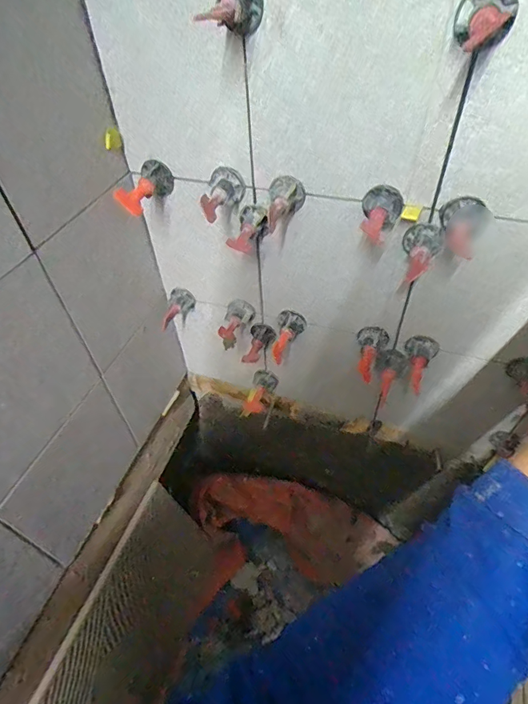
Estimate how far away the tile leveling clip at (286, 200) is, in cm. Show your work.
Edge pixels: (284, 174), (285, 231)
Real size ≈ 4.7 cm
Size in the image = √((285 − 284)² + (231 − 174)²) = 57 px
Focal length ≈ 410 px
Depth = focal length × real size ÷ size in the image = 410 × 4.7 ÷ 57 = 33.8 cm
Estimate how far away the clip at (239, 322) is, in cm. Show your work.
Edge pixels: (253, 307), (224, 348)
Real size ≈ 5.8 cm
Size in the image = √((253 − 224)² + (348 − 307)²) = 50 px
Depth = focal length × real size ÷ size in the image = 410 × 5.8 ÷ 50 = 47.6 cm
